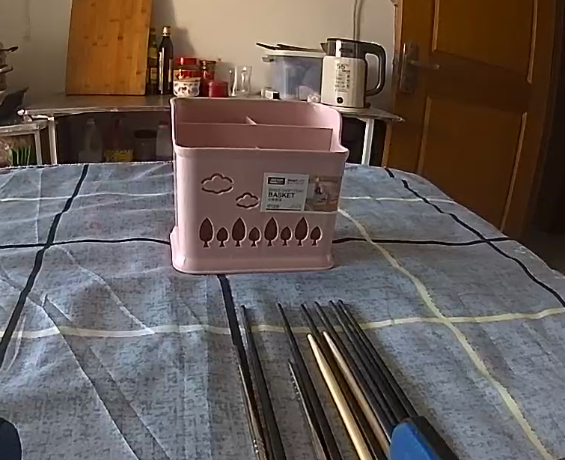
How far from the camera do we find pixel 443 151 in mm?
1692

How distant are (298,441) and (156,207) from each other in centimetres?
35.8

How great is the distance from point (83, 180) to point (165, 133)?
1.089 meters

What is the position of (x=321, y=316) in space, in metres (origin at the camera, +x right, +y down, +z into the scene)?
(0.030, 0.064, 0.342)

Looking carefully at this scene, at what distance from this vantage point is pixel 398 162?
166.7 cm

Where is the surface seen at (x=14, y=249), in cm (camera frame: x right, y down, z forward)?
(-25.8, 1.3, 39.2)

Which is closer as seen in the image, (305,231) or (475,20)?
(305,231)

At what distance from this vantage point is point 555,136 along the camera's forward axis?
2.719 meters

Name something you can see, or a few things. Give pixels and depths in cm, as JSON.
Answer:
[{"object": "kettle", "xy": [352, 73], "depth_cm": 139.9}, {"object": "blue checked tablecloth", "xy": [78, 365], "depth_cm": 25.5}, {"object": "wooden door", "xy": [468, 28], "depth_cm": 152.4}, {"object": "pink utensil basket", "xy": [258, 196], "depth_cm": 38.4}, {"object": "cutting board", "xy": [108, 39], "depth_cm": 153.3}]

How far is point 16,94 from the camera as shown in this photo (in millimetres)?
1362

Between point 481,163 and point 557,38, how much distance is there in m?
0.723

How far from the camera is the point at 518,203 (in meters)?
1.880

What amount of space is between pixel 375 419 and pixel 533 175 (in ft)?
6.442

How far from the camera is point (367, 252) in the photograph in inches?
18.12

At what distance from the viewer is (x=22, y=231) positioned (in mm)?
428

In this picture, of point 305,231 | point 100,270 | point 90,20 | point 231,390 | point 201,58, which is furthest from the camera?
point 201,58

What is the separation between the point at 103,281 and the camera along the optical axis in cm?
34.9

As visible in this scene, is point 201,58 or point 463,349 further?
point 201,58
